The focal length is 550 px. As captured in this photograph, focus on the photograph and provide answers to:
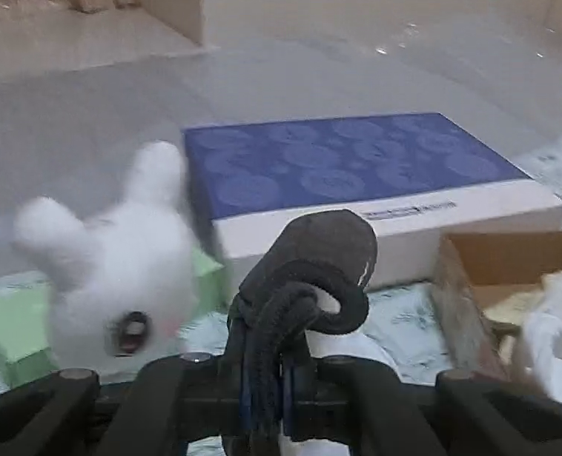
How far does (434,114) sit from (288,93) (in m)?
0.28

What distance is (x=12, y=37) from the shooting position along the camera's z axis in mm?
1365

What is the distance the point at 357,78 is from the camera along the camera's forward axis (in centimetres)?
101.4

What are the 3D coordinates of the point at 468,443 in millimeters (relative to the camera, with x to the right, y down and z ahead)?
(28, 32, 74)

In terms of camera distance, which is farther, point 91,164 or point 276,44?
point 276,44

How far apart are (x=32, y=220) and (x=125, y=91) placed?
27.82 inches

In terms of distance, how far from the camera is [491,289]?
1.609 ft

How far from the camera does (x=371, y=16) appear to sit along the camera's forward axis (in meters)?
1.34

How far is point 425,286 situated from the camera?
0.50 metres

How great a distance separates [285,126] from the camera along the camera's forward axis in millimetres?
671

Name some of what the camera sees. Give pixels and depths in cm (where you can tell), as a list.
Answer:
- green box (18, 331): 36.9 cm
- white plush bunny (123, 270): 28.2 cm
- cardboard box (478, 264)

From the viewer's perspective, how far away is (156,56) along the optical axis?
1094 mm

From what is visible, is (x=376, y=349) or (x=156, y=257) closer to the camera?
(x=156, y=257)

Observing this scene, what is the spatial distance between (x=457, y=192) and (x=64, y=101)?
65.5cm

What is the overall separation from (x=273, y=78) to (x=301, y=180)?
0.49 m

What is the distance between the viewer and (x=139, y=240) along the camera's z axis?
0.30m

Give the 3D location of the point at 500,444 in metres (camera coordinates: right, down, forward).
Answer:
(0.030, 0.030, 0.067)

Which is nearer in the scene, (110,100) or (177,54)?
(110,100)
